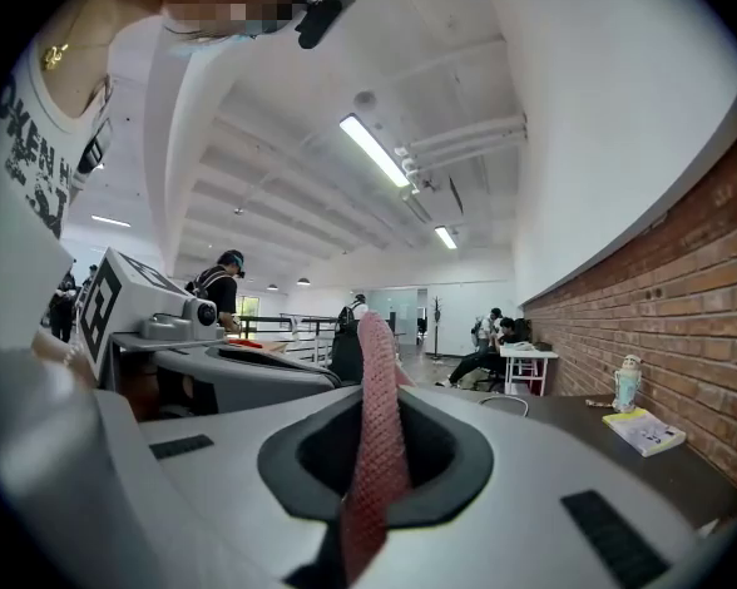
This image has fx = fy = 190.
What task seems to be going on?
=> No clear task can be made out, though someone in a white top is right beside the camera, apparently wearing or handling the equipment.
Which lies at a shorter distance from the camera: the point at [523, 187] or the point at [405, 448]?
=> The point at [405, 448].
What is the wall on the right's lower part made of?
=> Reddish-brown brick
What is the distance between the point at [377, 439] and the point at [416, 236], measured point to point in m?
=> Around 5.45 m.
Which has the lower depth value, the point at [491, 159] or the point at [478, 376]?
=> The point at [491, 159].
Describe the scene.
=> A fisheye view looks across a pale grey device with a dark opening and a pink, textured finger-like piece sticking up in the middle. Behind it is a bright white room with ceiling lights, a brick wall on the right and several people, some wearing backpacks. A dark table by the wall holds a small figure-like item and a yellow-edged booklet.
checking depth order, the point at [377, 439] or the point at [242, 174] nearer the camera?
=> The point at [377, 439].
